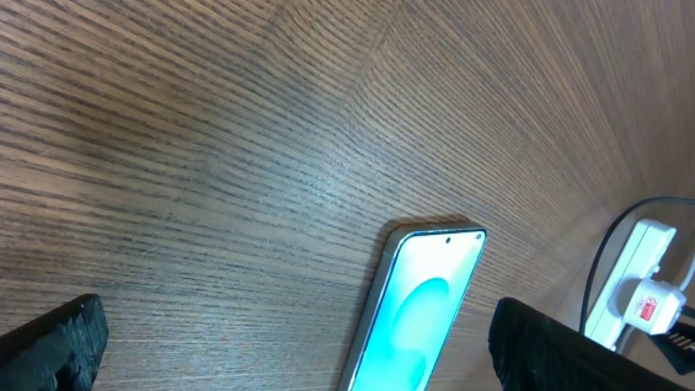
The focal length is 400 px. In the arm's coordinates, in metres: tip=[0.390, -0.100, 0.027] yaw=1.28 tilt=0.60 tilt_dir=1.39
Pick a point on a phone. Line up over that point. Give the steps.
Phone: at (431, 252)
Where the gripper would land: (227, 238)
Error right in the image ≈ 0.095 m
Error up in the image ≈ -0.035 m
Image right, in the arm's axes = (cos(yaw), sin(yaw)) = (cos(1.28), sin(1.28)) = (0.287, 0.958)
Image up, in the arm's axes = (-sin(yaw), cos(yaw)) = (-0.958, 0.287)
Move = error right × image right + error up × image up = 0.095 × (0.287, 0.958) + (-0.035) × (-0.958, 0.287) = (0.061, 0.081) m
Goal = tip + move = (0.390, -0.100) + (0.061, 0.081) = (0.451, -0.019) m
Distance to move = √(0.061² + 0.081²) = 0.101 m
Lined up to begin with (within 0.02 m)? 0.101 ≥ 0.02, so no
